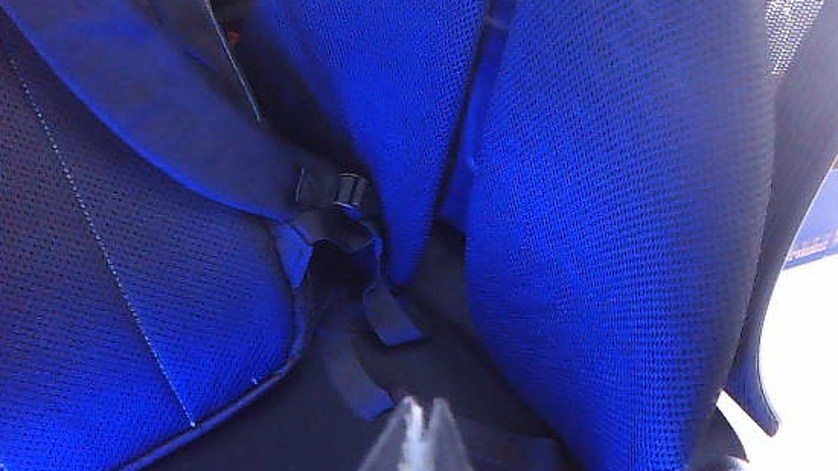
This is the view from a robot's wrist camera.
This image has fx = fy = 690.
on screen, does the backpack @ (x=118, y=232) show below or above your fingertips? In the image, the backpack @ (x=118, y=232) is above the fingertips.
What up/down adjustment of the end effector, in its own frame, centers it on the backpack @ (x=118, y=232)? Go 19.5 centimetres down.
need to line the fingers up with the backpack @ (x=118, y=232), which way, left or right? Left, no doubt.
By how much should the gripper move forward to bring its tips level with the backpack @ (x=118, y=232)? About 27.2 centimetres along the axis.
